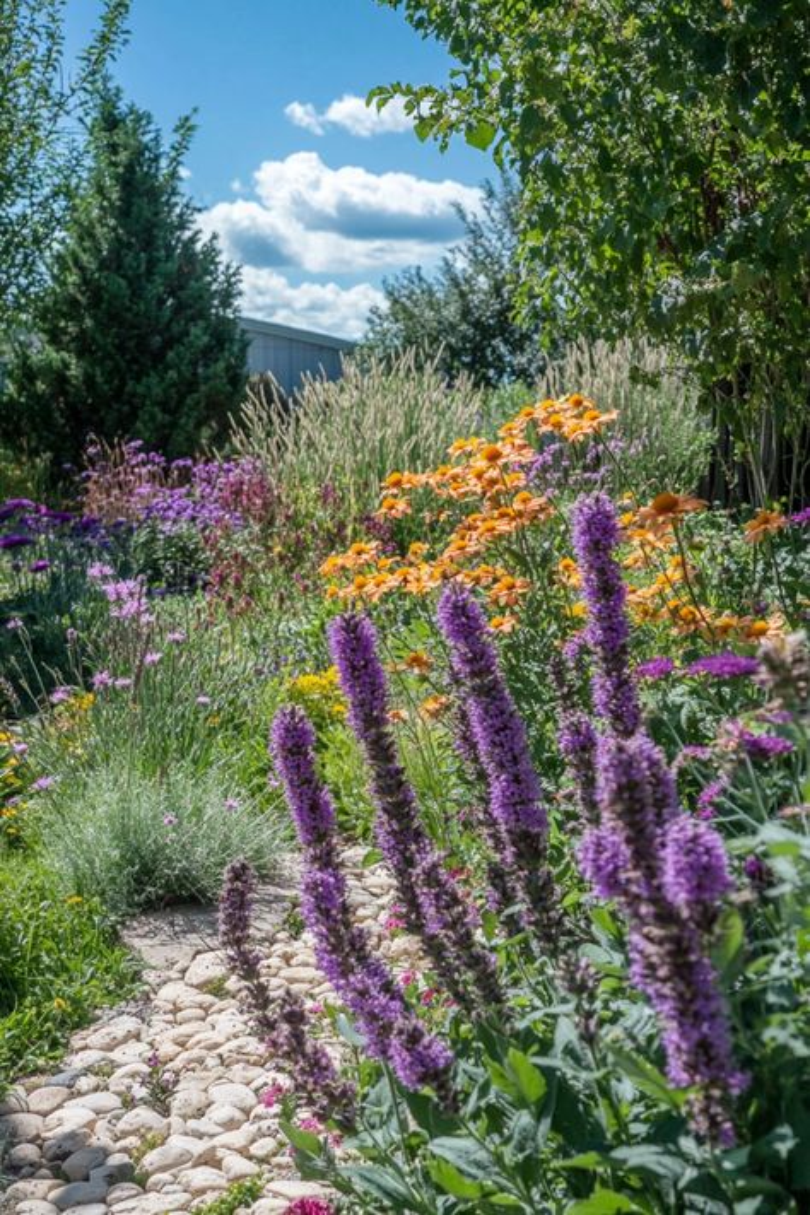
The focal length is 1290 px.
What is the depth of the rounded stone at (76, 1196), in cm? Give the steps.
Opposite edges: (51, 1201), (108, 1188)
Actual size ≈ 13.9 cm
Apparent size = √((108 - 51)² + (1201 - 1188)²) = 58 px
Distance = focal length × actual size / apparent size = 1290 × 13.9 / 58 = 309.2 cm
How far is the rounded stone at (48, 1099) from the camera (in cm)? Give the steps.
Opposite edges: (29, 1112), (62, 1086)
Actual size ≈ 11.3 cm
Apparent size = √((62 - 29)² + (1112 - 1086)²) = 42 px
Distance = focal length × actual size / apparent size = 1290 × 11.3 / 42 = 347.1 cm
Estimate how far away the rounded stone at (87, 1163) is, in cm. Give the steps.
Opposite edges: (65, 1180), (100, 1146)
Actual size ≈ 12.0 cm
Apparent size = √((100 - 65)² + (1180 - 1146)²) = 49 px
Distance = focal length × actual size / apparent size = 1290 × 12.0 / 49 = 315.9 cm
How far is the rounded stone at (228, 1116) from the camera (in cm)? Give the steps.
Opposite edges: (213, 1105), (239, 1127)
Actual size ≈ 8.7 cm
Apparent size = √((239 - 213)² + (1127 - 1105)²) = 34 px
Distance = focal length × actual size / apparent size = 1290 × 8.7 / 34 = 330.1 cm
